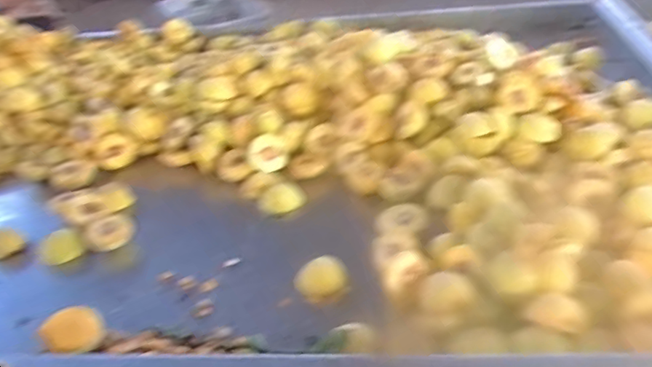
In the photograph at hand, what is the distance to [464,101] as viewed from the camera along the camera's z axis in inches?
37.64

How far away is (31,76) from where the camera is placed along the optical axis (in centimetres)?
116.7

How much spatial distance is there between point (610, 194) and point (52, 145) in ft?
2.940

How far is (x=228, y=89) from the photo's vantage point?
3.479 ft

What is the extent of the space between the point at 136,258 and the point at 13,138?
1.358ft

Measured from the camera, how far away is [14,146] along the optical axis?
40.73 inches

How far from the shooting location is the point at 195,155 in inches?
38.73

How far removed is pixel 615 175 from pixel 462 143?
8.73 inches

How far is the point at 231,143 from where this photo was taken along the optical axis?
968mm

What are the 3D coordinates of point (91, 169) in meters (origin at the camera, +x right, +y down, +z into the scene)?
(-0.392, -0.024, 0.984)

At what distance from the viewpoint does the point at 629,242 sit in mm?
703

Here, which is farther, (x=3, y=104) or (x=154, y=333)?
(x=3, y=104)

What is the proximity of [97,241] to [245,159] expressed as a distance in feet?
0.829

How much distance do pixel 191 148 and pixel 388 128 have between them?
33.2 cm

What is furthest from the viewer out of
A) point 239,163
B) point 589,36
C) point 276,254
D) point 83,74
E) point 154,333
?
point 589,36

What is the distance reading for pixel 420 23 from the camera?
4.681 feet

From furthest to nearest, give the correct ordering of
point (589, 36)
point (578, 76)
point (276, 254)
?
point (589, 36), point (578, 76), point (276, 254)

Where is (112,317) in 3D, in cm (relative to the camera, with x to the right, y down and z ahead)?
(-26.2, 16.4, 72.4)

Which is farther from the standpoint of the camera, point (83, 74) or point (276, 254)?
point (83, 74)

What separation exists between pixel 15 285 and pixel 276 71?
558 millimetres

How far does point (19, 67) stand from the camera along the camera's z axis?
118.0 cm

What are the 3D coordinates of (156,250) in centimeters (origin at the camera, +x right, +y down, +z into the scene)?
(-24.1, 9.5, 83.3)

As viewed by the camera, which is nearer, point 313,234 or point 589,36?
point 313,234
